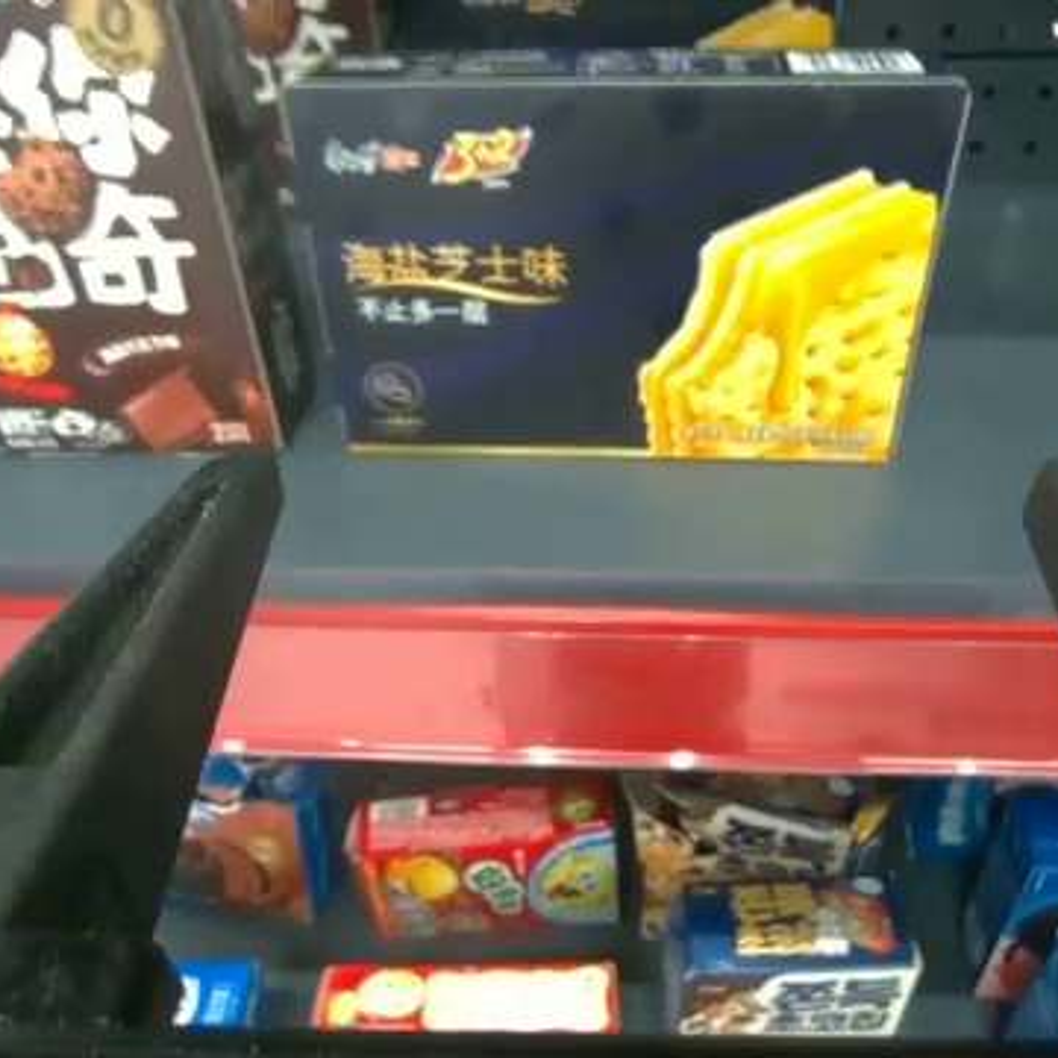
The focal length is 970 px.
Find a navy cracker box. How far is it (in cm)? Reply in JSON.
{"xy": [648, 280], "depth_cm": 24.7}
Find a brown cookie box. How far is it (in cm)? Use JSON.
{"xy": [33, 218], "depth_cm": 23.8}
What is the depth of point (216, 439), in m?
0.28
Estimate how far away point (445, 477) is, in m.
0.27
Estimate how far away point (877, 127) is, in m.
0.22
